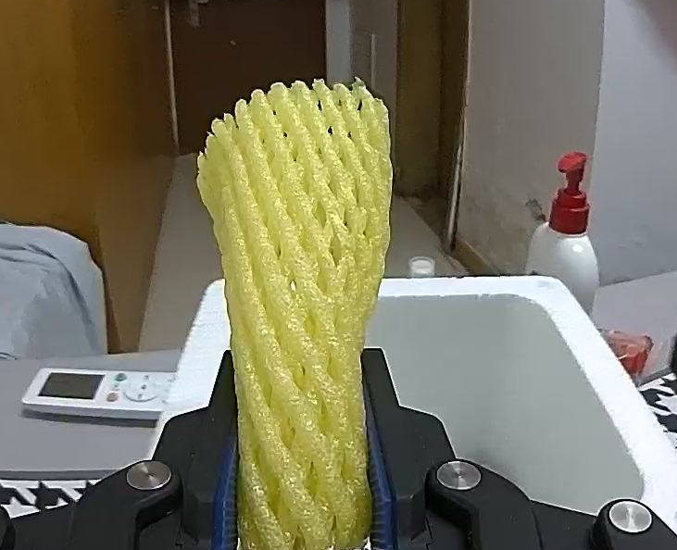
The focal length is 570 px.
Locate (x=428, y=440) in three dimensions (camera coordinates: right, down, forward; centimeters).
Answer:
(1.5, 2.8, 9.3)

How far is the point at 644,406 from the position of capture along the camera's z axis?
0.190m

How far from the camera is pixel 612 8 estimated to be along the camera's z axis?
3.938 ft

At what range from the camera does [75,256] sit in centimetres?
123.4

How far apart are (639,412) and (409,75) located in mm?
2754

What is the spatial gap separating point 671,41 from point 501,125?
69.0 cm

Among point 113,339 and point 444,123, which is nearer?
point 113,339

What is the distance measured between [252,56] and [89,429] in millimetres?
3531

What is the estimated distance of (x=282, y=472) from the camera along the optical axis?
84 millimetres

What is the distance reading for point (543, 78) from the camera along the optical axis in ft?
5.072

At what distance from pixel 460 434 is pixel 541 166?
1529mm

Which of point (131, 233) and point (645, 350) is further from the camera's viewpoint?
point (131, 233)

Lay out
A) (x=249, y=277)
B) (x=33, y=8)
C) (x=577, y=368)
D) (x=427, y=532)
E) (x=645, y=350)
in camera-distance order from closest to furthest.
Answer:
(x=427, y=532) → (x=249, y=277) → (x=577, y=368) → (x=645, y=350) → (x=33, y=8)

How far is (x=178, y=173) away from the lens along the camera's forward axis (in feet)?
11.085

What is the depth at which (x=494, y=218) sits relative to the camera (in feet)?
6.592

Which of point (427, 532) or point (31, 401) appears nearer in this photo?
point (427, 532)

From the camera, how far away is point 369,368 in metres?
0.113

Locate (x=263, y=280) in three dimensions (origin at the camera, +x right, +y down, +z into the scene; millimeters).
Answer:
(-14, 1, 104)

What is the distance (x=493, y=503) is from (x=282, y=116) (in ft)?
0.318

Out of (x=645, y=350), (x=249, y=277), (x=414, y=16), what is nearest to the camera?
(x=249, y=277)

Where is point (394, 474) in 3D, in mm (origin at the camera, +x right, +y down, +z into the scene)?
(9, 31, 83)

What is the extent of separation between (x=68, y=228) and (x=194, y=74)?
8.360 feet

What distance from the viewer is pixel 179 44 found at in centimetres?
340.6
